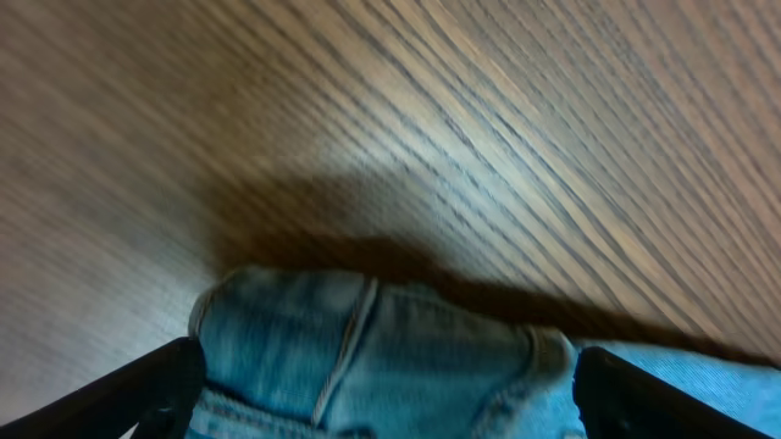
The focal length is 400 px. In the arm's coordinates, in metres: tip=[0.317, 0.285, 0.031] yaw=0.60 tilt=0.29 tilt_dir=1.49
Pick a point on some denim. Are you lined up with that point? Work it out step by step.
Denim: pixel (348, 357)
Where the gripper would land: (372, 312)
Error right in the picture ≈ -0.008 m
Error up in the picture ≈ -0.013 m
Picture right, in the arm's axes = (cos(yaw), sin(yaw)) = (cos(0.60), sin(0.60)) = (0.825, 0.565)
Picture up, in the arm's axes = (-sin(yaw), cos(yaw)) = (-0.565, 0.825)
Move = error right * picture right + error up * picture up = -0.008 * (0.825, 0.565) + (-0.013) * (-0.565, 0.825) = (0.001, -0.015) m
New position = tip + move = (0.317, 0.285) + (0.001, -0.015) = (0.318, 0.270) m
Length of the move = sqrt(0.001^2 + (-0.015)^2) = 0.015 m
Lined up (within 0.02 m)? 0.015 < 0.02, so yes
